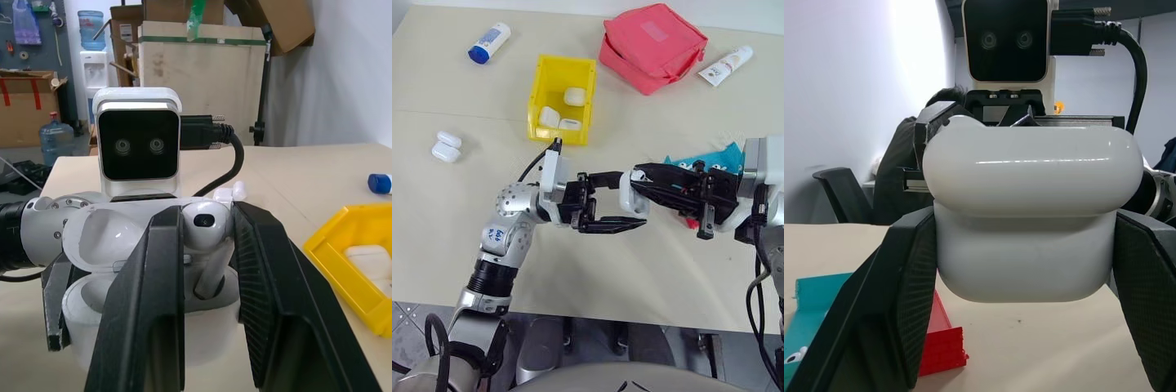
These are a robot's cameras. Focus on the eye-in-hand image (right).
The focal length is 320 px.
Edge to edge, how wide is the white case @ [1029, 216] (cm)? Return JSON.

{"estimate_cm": 4.9}

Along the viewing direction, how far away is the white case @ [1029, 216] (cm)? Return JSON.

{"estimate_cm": 8.1}

